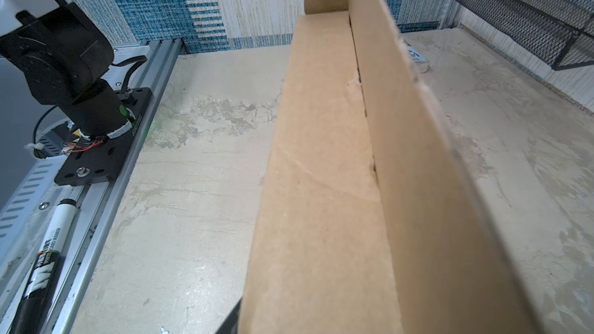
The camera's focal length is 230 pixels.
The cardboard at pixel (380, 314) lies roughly 0.038 m from the fingertips.
